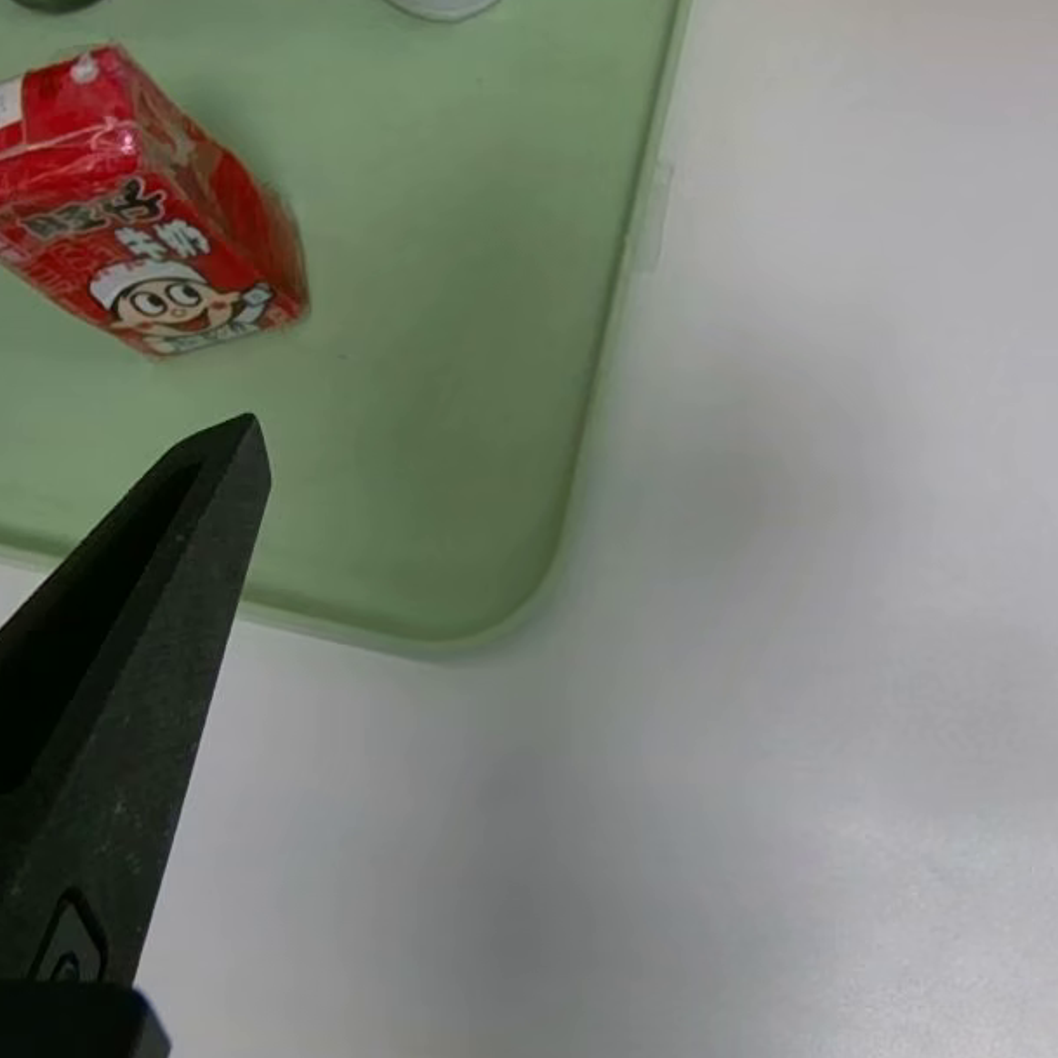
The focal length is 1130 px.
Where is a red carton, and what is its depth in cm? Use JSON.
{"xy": [80, 181], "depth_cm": 22.7}
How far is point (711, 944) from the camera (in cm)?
27.2
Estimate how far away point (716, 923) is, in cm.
27.3
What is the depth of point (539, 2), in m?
0.32
